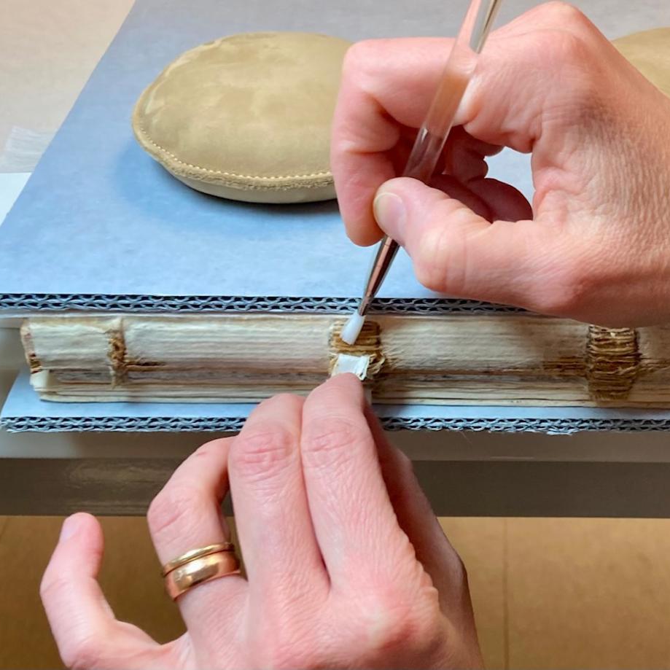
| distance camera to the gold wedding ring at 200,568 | 15.0 inches |
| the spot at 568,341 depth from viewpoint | 16.7 inches |
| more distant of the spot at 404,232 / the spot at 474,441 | the spot at 474,441 |
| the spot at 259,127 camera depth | 17.5 inches |
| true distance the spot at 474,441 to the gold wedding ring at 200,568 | 4.3 inches |
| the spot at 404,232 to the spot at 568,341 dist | 2.6 inches |
